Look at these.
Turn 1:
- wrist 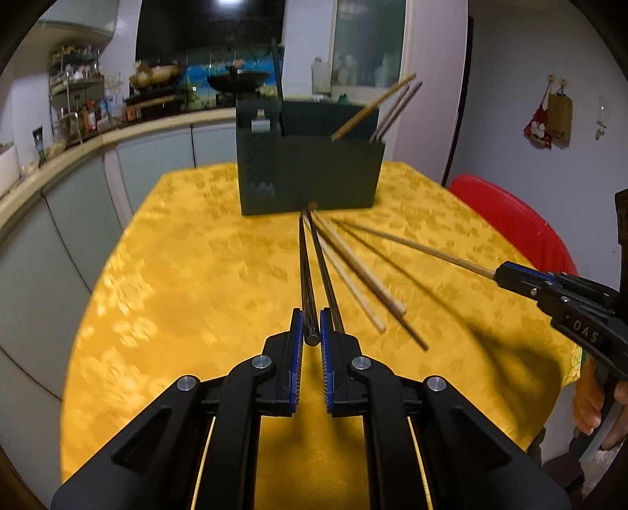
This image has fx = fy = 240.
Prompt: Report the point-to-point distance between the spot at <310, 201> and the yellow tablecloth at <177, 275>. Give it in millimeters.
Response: Best guess: 210 mm.

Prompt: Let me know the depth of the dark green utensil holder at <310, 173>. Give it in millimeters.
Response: I'd say 317 mm.

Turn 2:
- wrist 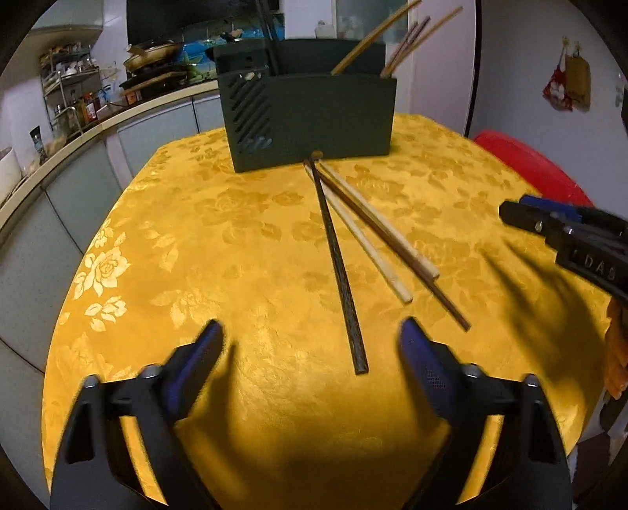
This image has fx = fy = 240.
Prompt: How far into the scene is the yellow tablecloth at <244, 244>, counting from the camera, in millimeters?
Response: It's 188 mm away.

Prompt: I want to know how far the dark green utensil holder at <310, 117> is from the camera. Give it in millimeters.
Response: 246 mm from the camera.

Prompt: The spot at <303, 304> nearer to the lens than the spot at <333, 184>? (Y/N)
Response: Y.

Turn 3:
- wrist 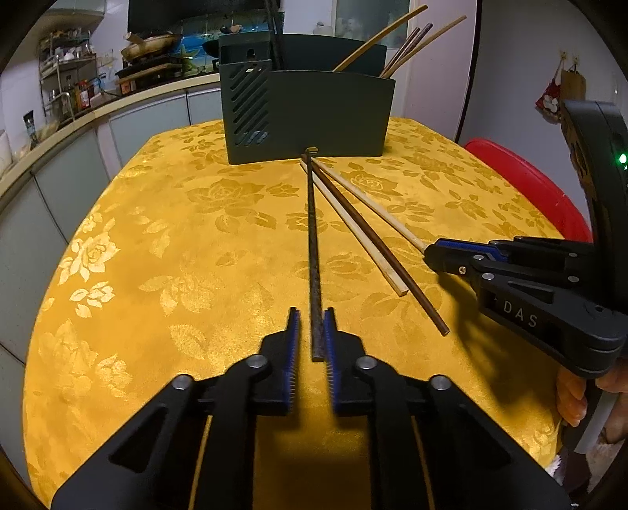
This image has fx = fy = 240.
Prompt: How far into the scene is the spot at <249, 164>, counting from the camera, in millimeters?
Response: Maybe 270 mm.

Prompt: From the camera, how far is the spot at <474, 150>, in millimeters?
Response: Estimated at 641 mm.

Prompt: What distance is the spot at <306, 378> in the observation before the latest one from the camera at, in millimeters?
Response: Estimated at 115 mm.

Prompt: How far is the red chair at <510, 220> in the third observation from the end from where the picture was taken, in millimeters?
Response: Around 630 mm.

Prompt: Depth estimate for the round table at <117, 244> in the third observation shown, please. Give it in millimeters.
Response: The round table at <117, 244> in the third observation shown sits about 167 mm away.

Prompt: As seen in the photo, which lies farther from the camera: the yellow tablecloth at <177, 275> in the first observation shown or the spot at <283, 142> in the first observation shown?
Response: I think the spot at <283, 142> in the first observation shown.

